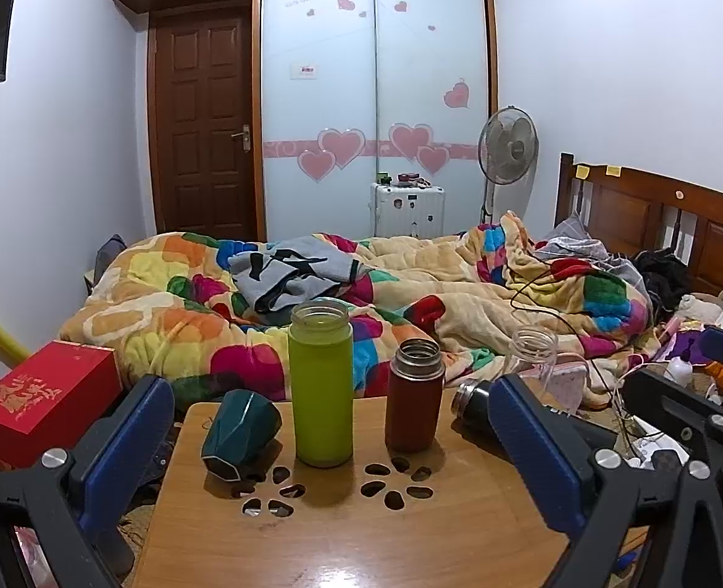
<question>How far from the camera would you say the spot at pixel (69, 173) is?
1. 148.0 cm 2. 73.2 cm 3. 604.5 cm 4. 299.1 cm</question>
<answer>1.</answer>
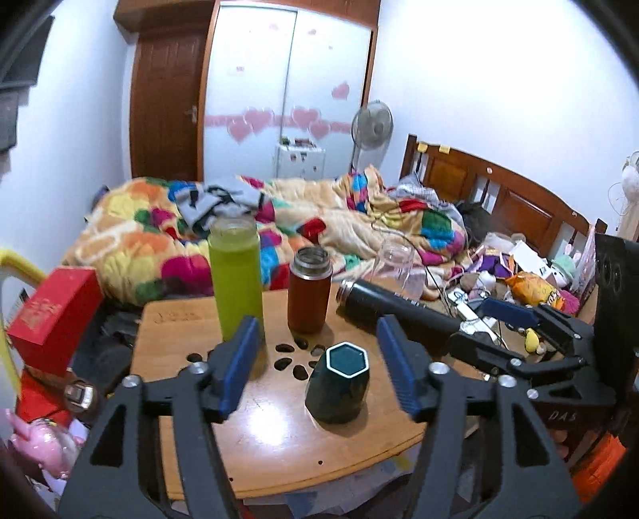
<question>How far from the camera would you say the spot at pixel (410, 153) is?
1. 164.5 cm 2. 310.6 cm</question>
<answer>1.</answer>
